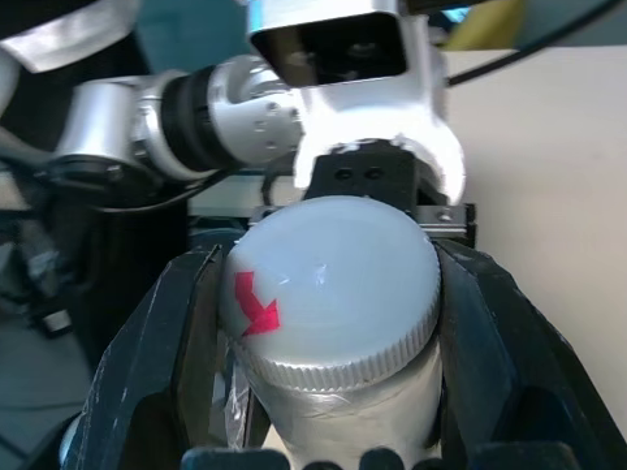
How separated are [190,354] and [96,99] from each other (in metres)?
0.261

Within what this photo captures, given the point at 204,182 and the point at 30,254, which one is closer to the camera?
the point at 204,182

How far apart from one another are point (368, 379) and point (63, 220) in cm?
81.4

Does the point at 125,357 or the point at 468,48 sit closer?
the point at 125,357

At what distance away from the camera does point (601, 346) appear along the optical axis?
1.078 ft

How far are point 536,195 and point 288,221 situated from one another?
36.7 cm

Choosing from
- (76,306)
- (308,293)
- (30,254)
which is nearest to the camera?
(308,293)

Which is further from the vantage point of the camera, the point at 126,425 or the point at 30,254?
the point at 30,254

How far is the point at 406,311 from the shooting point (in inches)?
4.40

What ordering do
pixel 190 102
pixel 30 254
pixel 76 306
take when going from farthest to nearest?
pixel 30 254 → pixel 76 306 → pixel 190 102

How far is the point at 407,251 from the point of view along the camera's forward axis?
0.399 feet

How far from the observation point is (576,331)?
1.113 feet

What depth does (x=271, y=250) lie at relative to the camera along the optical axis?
0.126 meters

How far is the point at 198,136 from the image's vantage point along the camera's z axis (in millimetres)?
296

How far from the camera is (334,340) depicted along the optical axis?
0.109m

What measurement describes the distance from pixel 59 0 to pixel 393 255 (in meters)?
0.711

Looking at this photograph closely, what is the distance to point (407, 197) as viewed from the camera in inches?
7.01

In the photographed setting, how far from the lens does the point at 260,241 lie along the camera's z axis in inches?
5.06

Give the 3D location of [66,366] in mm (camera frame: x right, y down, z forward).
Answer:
(-668, 356, 1345)

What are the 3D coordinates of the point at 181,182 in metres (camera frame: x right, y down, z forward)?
(-0.090, -0.035, 0.342)

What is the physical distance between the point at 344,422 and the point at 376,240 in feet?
0.141

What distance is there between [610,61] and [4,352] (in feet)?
5.135

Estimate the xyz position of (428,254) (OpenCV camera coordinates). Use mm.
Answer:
(27, 5, 122)
